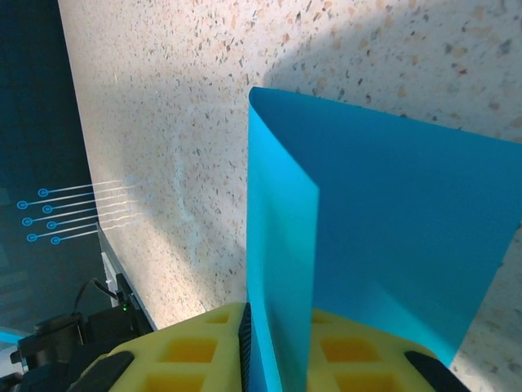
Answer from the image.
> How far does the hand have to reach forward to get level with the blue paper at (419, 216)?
0.2in
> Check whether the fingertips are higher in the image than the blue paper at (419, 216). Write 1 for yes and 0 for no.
0
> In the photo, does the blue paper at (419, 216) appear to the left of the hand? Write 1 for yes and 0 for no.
0
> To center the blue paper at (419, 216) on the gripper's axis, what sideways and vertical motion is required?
right 1.6in and up 1.2in
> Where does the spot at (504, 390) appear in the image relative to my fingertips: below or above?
below
